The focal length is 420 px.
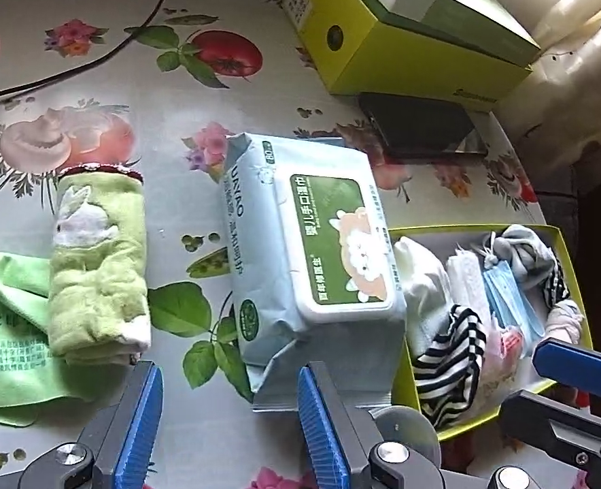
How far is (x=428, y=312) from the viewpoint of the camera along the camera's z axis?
27.6 centimetres

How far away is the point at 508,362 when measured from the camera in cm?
27.7

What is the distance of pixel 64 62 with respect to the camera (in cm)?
28.7

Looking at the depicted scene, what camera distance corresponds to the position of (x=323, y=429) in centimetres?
9.1

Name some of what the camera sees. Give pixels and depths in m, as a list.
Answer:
- thin green cloth (10,349): 0.190 m
- rolled green plush towel (98,265): 0.206 m

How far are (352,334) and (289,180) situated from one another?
9.5 centimetres

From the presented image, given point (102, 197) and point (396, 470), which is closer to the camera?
point (396, 470)

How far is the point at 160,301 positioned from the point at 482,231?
283 millimetres

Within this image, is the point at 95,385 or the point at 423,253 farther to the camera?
the point at 423,253

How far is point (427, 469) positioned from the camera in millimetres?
74

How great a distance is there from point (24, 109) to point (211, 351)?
230 millimetres

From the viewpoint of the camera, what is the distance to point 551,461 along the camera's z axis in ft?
1.114

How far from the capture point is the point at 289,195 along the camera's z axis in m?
0.239

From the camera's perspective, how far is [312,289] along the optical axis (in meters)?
0.218

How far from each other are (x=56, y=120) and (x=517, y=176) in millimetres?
512

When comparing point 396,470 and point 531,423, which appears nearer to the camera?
point 396,470

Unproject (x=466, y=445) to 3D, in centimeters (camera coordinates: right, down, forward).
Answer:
(14.5, 16.1, 30.1)

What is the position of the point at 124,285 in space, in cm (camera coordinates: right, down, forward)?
(-8.9, 2.0, 19.7)
